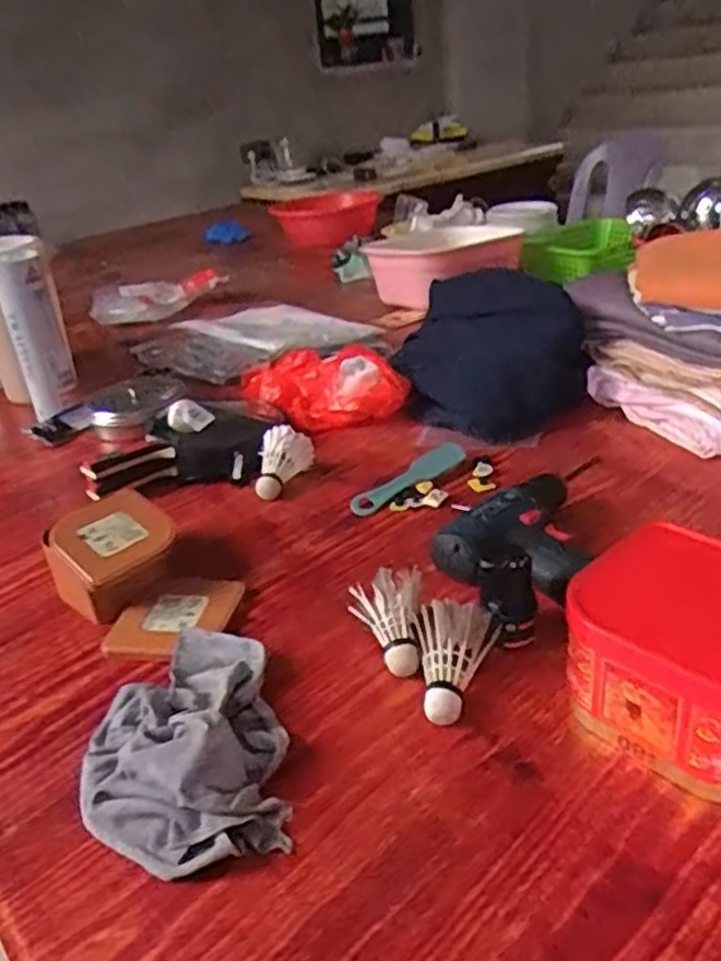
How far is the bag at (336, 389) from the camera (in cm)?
103.8
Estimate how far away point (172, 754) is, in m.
0.517
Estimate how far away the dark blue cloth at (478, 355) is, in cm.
99.0
